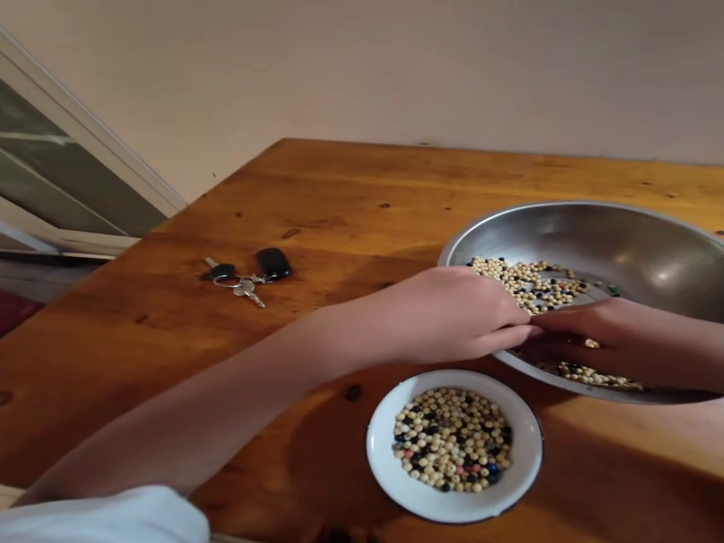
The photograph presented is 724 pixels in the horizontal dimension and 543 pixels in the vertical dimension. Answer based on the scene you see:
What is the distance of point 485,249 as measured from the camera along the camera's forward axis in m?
0.29

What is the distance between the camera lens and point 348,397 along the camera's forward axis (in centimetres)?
24.9

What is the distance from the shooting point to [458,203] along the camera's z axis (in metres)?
0.43

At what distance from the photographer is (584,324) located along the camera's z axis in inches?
5.94

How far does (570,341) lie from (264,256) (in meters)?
0.34

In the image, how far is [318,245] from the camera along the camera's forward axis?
0.41 meters

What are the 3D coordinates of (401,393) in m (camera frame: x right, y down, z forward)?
(0.028, 0.115, 0.204)

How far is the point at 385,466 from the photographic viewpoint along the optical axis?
0.573 ft

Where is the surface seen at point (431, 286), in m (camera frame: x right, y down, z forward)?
(0.040, 0.011, 0.171)

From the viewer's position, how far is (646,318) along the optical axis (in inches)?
5.13

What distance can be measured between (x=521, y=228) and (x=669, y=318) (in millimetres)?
183

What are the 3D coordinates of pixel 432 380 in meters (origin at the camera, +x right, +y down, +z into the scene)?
(0.050, 0.106, 0.206)

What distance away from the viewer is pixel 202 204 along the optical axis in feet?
1.70

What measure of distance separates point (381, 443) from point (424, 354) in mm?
100

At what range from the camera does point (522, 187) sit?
0.44m
